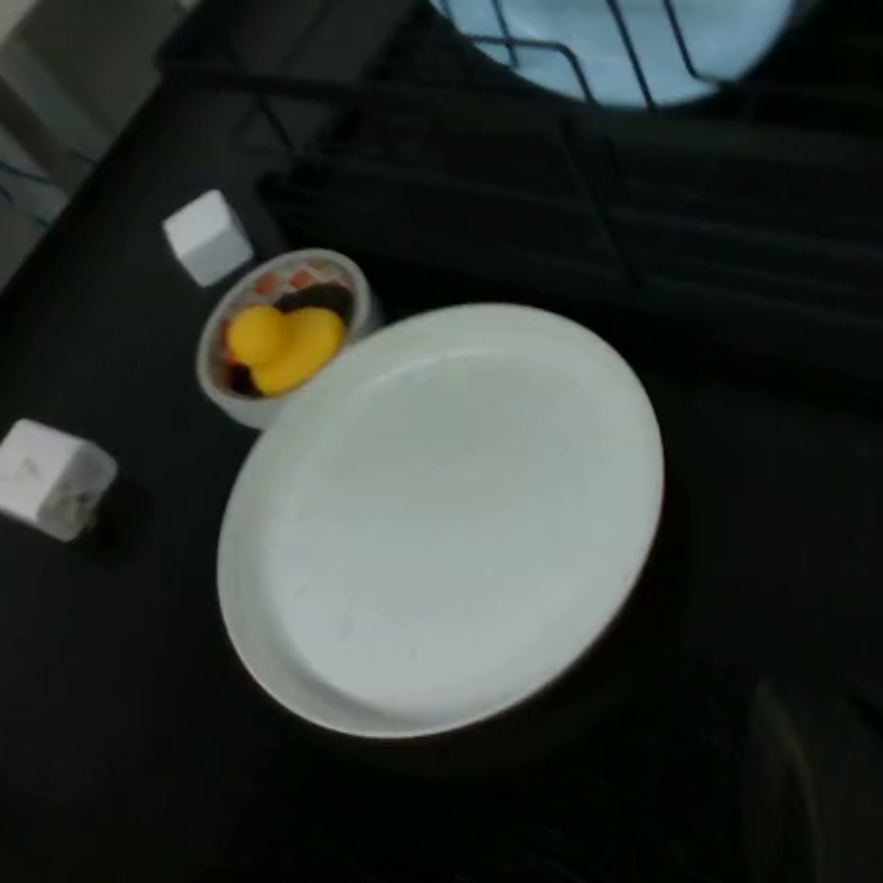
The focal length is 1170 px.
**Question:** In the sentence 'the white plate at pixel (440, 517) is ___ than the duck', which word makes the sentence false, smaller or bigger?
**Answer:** smaller

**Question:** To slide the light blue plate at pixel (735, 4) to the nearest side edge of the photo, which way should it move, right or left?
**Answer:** right

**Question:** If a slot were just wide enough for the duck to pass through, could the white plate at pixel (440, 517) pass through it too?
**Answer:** no

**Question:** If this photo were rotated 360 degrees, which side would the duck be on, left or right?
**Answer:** left

